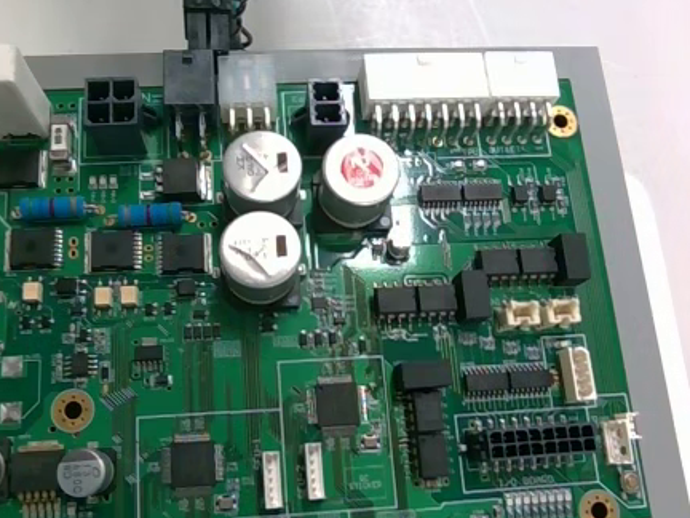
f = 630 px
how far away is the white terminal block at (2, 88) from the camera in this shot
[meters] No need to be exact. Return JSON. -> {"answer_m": 0.13}
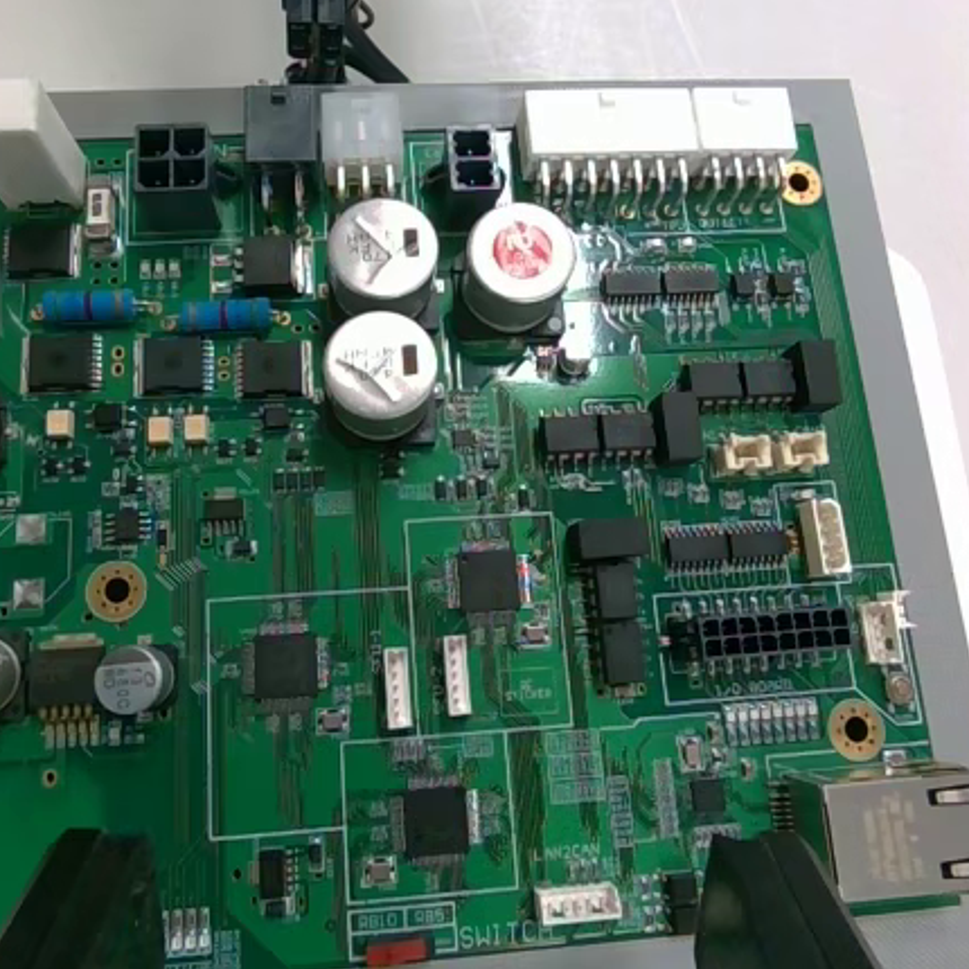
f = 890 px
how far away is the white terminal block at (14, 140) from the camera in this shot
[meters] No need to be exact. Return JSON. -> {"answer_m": 0.14}
